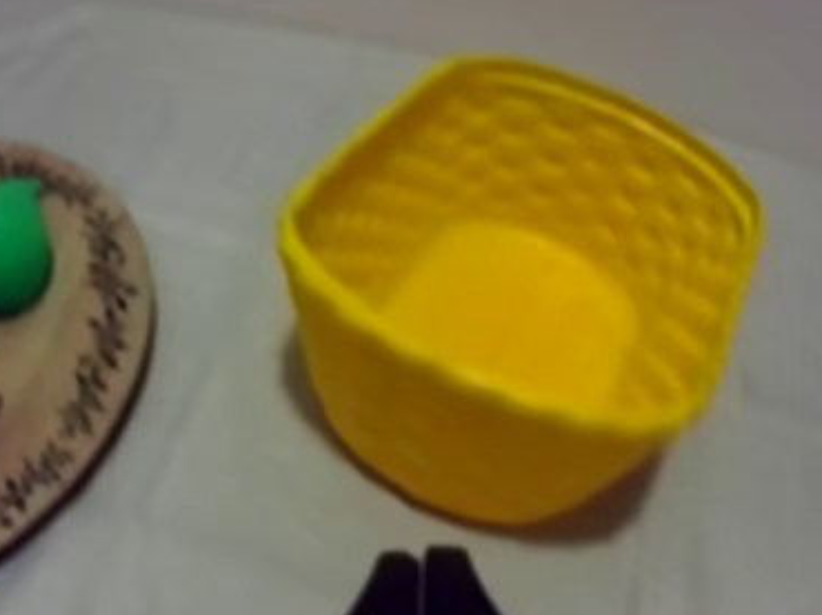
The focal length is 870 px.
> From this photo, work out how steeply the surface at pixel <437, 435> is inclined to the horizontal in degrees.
84
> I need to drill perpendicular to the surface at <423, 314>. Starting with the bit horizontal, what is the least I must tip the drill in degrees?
87
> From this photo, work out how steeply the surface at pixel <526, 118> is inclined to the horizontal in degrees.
84
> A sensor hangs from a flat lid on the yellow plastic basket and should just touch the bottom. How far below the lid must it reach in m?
0.11
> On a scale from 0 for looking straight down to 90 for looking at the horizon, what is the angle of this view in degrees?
43
